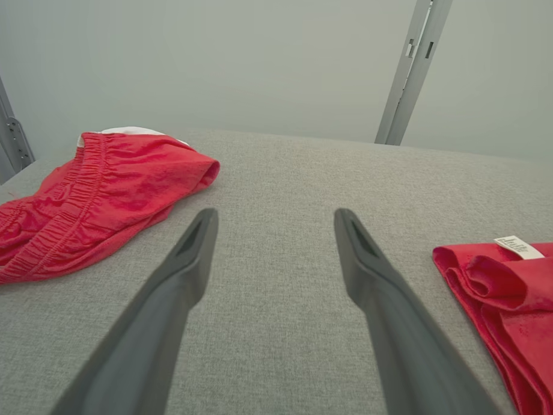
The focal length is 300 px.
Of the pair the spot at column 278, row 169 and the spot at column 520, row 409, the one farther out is the spot at column 278, row 169.
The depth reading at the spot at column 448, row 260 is 25.1 cm.
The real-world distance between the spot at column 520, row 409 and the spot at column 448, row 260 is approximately 10.8 cm.
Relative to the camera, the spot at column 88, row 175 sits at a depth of 23.5 cm.
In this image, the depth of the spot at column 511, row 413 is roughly 17.3 cm.
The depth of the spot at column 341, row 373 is 18.3 cm.
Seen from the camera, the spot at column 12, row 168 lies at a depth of 67.8 cm.
